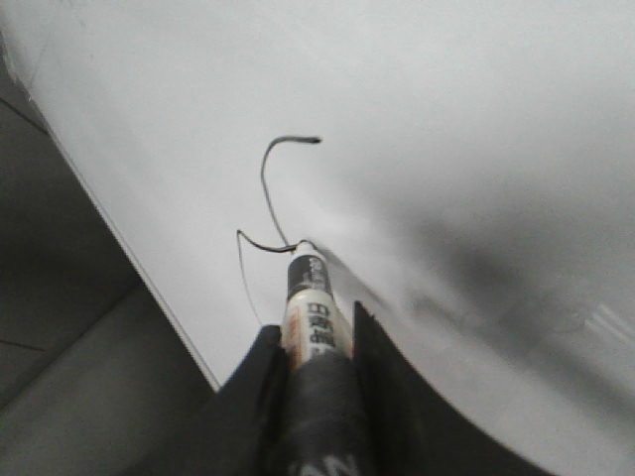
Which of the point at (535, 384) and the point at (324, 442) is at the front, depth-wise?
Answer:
The point at (324, 442)
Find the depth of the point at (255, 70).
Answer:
17.5cm
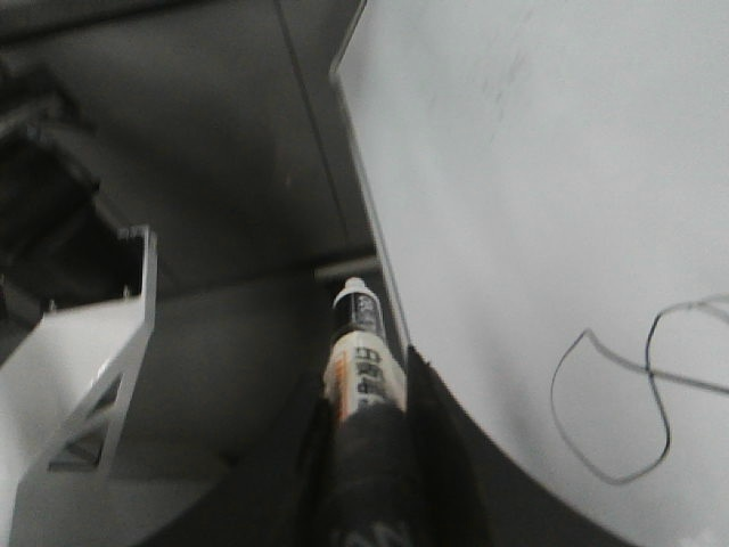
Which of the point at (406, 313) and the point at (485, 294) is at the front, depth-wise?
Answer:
The point at (485, 294)
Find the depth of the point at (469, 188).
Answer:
48.6cm
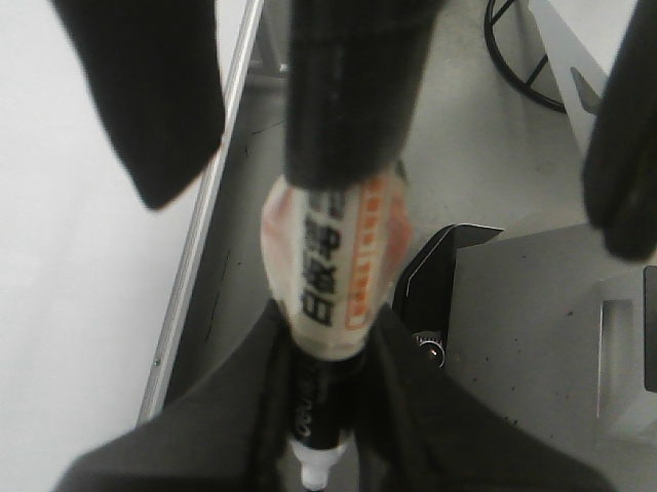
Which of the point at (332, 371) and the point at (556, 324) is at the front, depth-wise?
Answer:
The point at (332, 371)
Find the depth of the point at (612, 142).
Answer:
6.5cm
